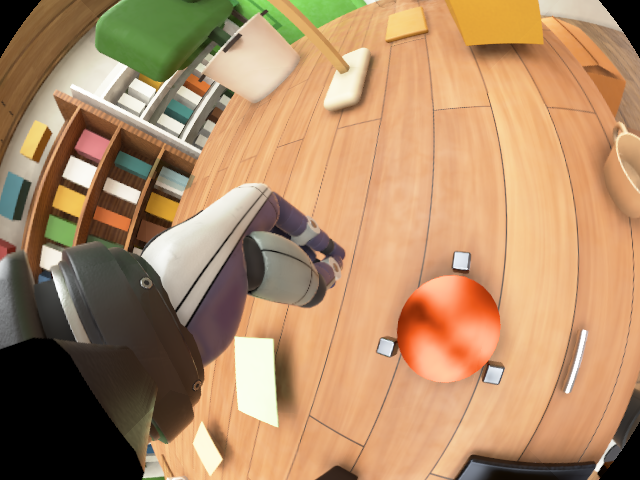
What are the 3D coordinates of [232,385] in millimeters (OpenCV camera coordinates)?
(-213, 354, 430)

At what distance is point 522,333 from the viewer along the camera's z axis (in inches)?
6.38

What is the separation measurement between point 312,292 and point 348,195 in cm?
30.0

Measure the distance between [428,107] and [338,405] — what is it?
530 mm

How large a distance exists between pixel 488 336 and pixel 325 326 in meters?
0.241

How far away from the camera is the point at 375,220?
336mm

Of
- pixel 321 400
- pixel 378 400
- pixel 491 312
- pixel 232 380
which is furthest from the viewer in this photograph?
pixel 232 380

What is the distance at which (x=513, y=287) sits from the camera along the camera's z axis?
0.186 metres

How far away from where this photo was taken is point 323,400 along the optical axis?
28.9 cm

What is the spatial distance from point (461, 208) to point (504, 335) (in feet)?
0.568

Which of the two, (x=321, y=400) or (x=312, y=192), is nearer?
(x=321, y=400)

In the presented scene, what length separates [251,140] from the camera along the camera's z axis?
0.756m

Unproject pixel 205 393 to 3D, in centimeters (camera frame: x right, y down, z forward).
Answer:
(-34.7, 46.5, 49.6)

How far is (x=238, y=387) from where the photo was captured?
1.138 ft

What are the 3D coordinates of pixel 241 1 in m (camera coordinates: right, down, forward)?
(-0.840, -2.551, 1.260)

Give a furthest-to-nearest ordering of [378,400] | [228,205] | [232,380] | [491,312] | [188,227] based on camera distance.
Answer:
[232,380] → [378,400] → [491,312] → [228,205] → [188,227]

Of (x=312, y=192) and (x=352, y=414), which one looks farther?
(x=312, y=192)

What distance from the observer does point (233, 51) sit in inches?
23.98

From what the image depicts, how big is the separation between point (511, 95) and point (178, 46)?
38.65 inches

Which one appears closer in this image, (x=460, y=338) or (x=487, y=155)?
(x=460, y=338)

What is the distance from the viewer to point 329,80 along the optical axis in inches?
22.26

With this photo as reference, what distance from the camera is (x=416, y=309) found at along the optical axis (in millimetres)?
201

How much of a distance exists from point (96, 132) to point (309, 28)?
230.4cm
